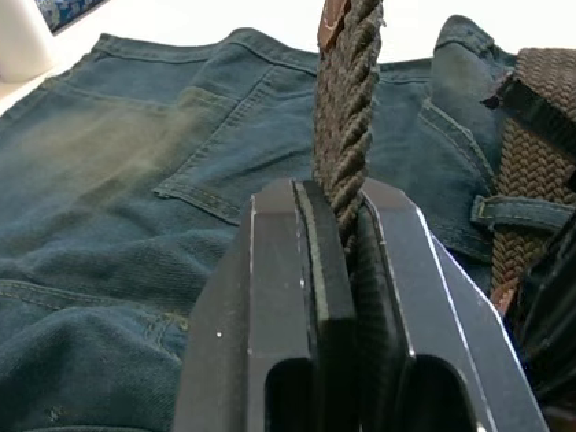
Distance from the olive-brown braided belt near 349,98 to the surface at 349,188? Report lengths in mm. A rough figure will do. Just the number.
14
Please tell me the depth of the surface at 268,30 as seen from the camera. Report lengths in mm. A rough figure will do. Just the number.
476
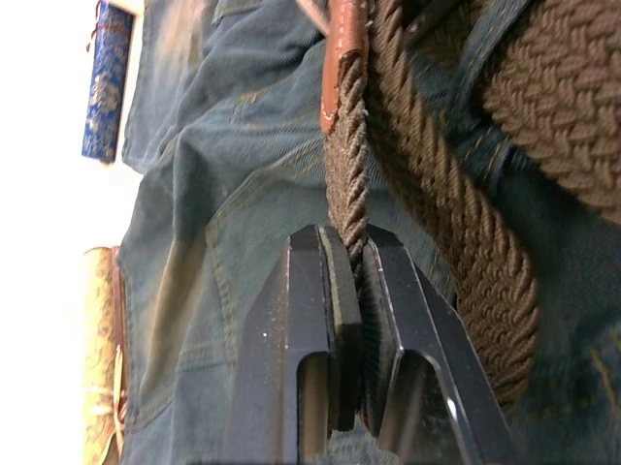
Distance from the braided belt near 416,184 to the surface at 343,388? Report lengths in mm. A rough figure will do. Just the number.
55
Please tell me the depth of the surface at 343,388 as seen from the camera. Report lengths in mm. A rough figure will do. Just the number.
66
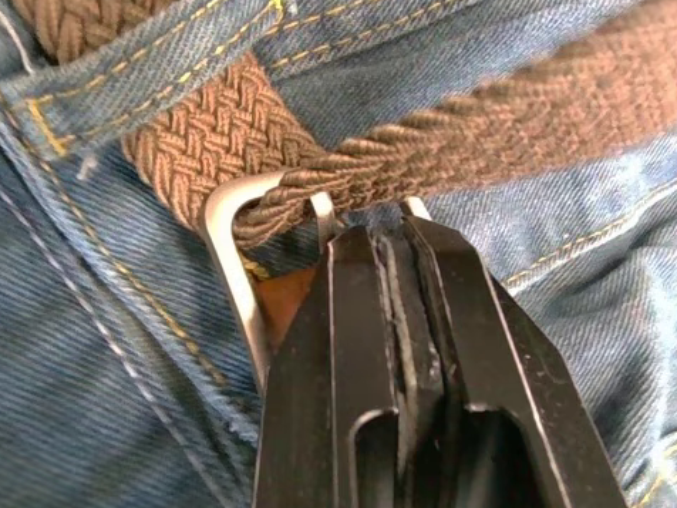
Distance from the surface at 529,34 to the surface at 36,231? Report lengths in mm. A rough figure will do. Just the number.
113
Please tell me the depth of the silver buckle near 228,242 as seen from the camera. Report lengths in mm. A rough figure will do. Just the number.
89
